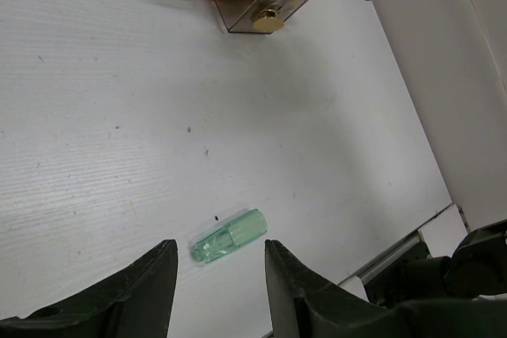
<question>Give me the depth of the small green translucent tube. [mm]</question>
<answer>Somewhere near 326 mm.</answer>
<question>Does the brass knob fit in 10 mm of space side to side? Return a boolean.</question>
<answer>false</answer>
<question>I want to know how far the brass knob is from the camera. [mm]</question>
<answer>It's 391 mm away.</answer>
